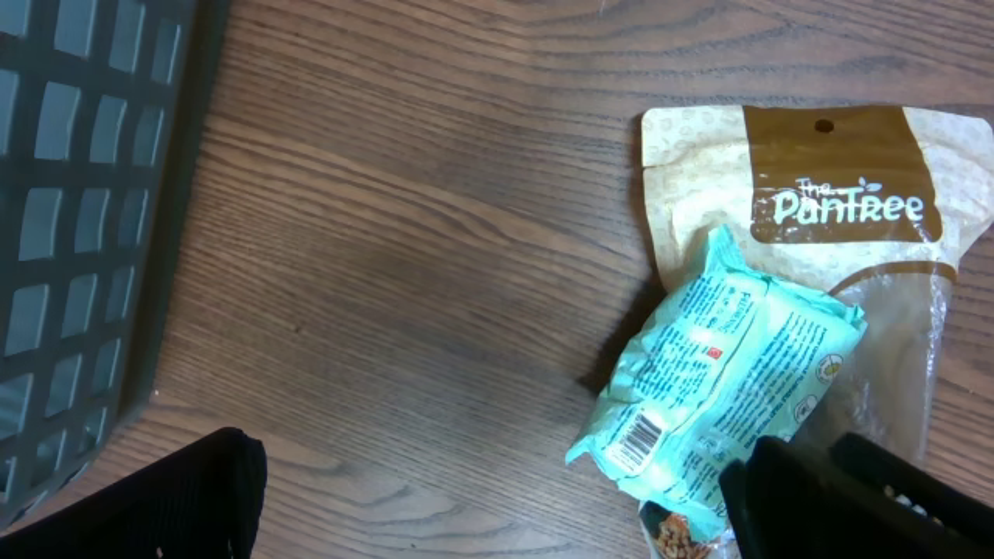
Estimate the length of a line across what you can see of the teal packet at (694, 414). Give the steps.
Real size ≈ 11.3 cm
Opposite edges: (638, 499), (784, 281)
Size in the image = √((784 - 638)² + (499 - 281)²) = 262 px
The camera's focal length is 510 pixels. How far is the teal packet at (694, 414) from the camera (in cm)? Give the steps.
Depth = focal length · real size / size in the image = 510 · 11.3 / 262 = 22.0 cm
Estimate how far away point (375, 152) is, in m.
0.26
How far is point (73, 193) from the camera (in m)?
0.18
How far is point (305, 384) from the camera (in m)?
0.28
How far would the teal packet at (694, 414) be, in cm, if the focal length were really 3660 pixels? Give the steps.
Depth = focal length · real size / size in the image = 3660 · 11.3 / 262 = 157.9 cm
